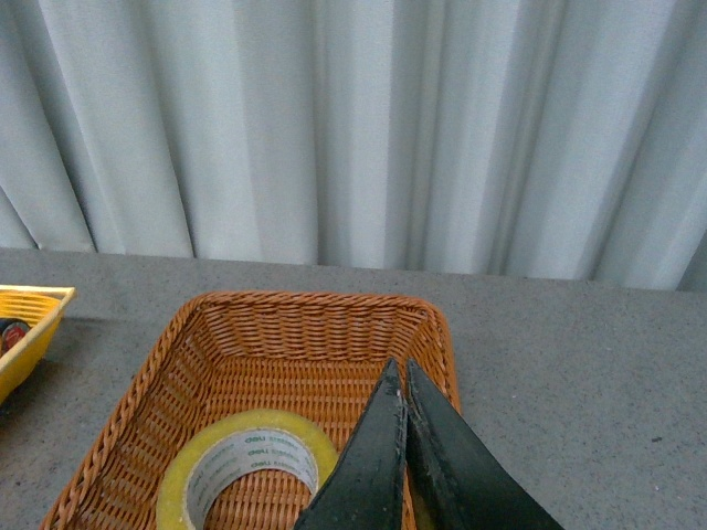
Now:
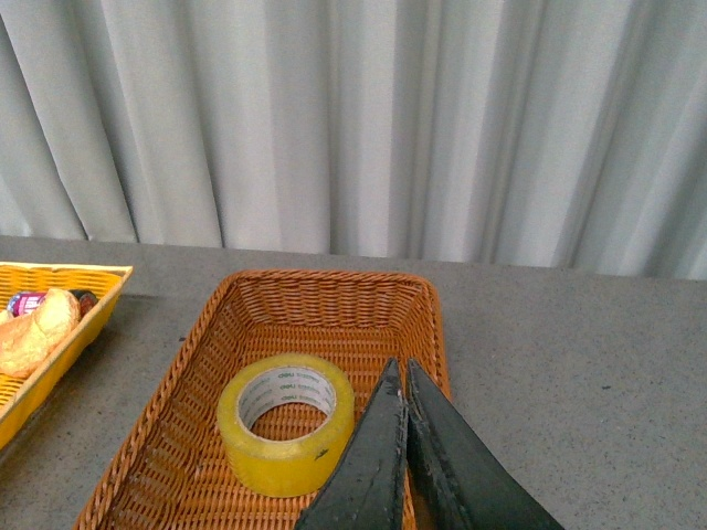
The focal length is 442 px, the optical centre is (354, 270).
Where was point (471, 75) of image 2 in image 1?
[484, 54]
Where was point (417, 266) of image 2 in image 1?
[418, 280]
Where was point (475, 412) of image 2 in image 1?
hidden
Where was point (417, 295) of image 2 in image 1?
[421, 323]
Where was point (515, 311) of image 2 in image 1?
[536, 336]
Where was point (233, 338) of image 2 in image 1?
[195, 379]
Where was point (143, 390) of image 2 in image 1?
[78, 449]
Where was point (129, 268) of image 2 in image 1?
[71, 290]
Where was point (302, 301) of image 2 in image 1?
[281, 330]
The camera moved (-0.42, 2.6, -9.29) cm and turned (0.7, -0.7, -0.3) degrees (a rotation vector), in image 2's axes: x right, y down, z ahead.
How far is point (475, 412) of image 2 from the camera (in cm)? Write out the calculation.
Same point in image 1: hidden, so can't triangulate
Depth ≈ 42.7 cm
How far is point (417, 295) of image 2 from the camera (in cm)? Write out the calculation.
Same point in image 1: (421, 323)
Lens distortion: small
With the camera's turn undone = (421, 323) rotated by (-0.7, 0.7, 0.3) degrees = (426, 329)
Disparity in y = 329 − 295 = 34 px
Pixels from centre = 329 − 270 = 59 px
Depth = (focal length × move down − pixels from centre × move ahead) / disparity = (442 × 2.6 − 59 × (-9.29)) / 34 = (1149.2 − (-548.11)) / 34 = 1697.31 / 34 = 49.9 cm
